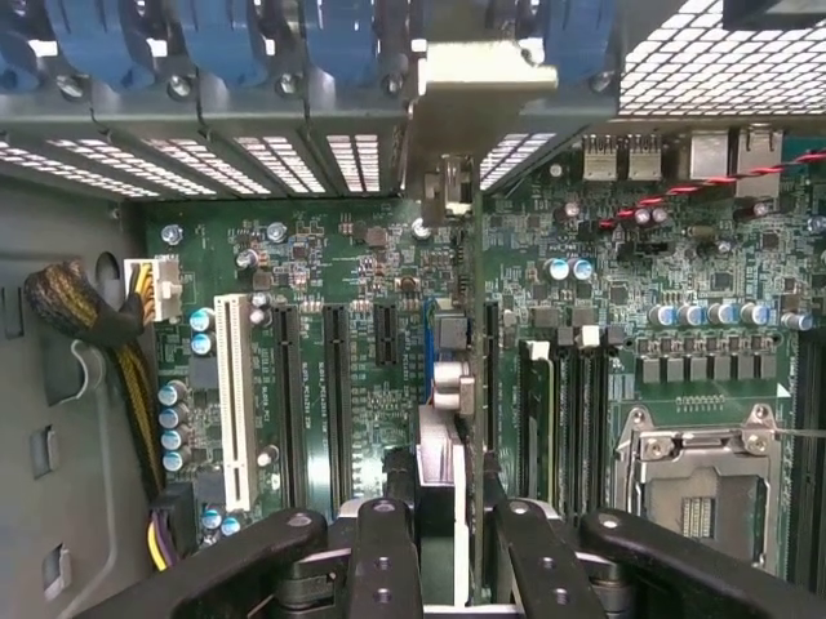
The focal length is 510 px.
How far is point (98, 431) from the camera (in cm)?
17.8
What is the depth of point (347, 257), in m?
0.207
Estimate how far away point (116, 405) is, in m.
0.190
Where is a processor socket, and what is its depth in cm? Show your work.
Position in the image: (704, 482)
Edges: (614, 485), (778, 489)
Span in pixels = √((778 − 614)² + (489 − 485)²) = 164 px
Physical span ≈ 7.5 cm
Distance from the camera = focal length × physical span ÷ span in pixels = 510 × 7.5 ÷ 164 = 23.3 cm
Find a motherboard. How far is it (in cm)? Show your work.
Position in the image: (640, 332)
Edges: (156, 334), (796, 368)
Span in pixels = √((796 − 156)² + (368 − 334)²) = 641 px
Physical span ≈ 27.3 cm
Distance from the camera = focal length × physical span ÷ span in pixels = 510 × 27.3 ÷ 641 = 21.7 cm
